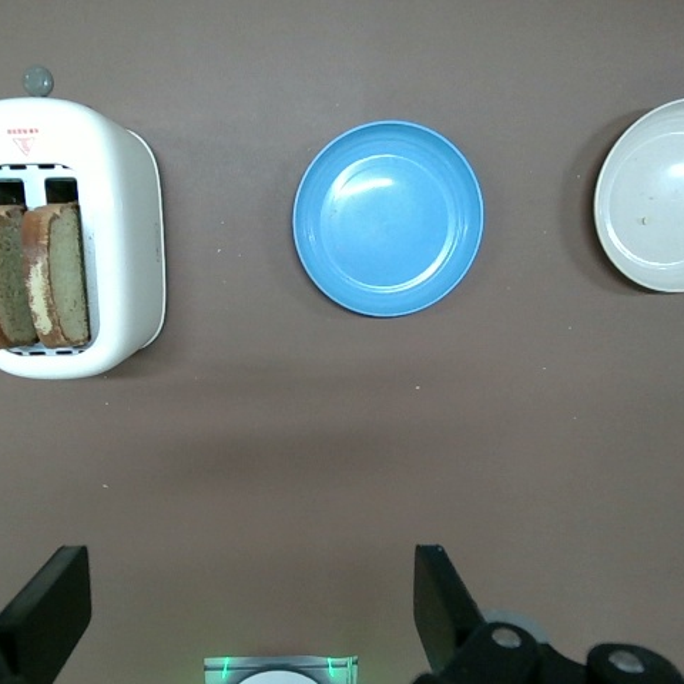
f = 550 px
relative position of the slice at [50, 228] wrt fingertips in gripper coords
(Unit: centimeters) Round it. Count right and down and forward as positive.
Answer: -15, -12, 22
